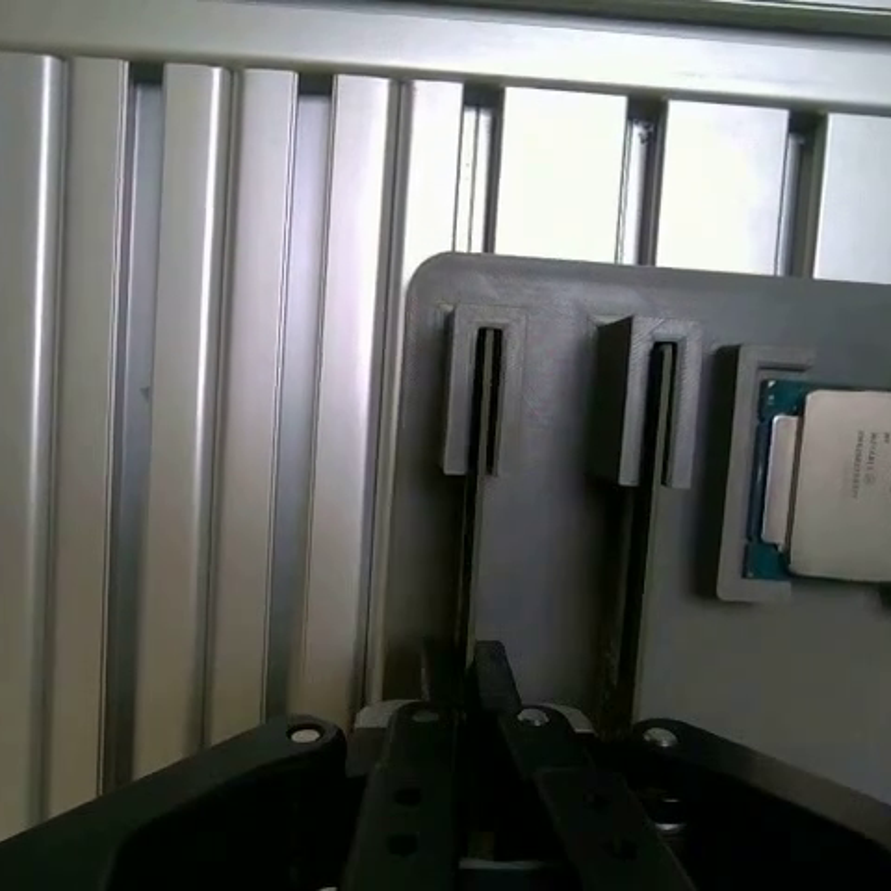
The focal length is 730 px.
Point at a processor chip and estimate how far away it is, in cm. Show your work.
Location: (880, 463)
Edge pixels: (868, 580), (888, 392)
Span in pixels = sqrt((888 - 868)**2 + (580 - 392)**2) = 189 px
Real span ~ 4.2 cm
Distance = focal length * real span / span in pixels = 730 * 4.2 / 189 = 16.2 cm
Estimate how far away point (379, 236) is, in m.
0.175
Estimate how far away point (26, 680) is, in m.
0.178
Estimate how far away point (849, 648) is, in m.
0.174
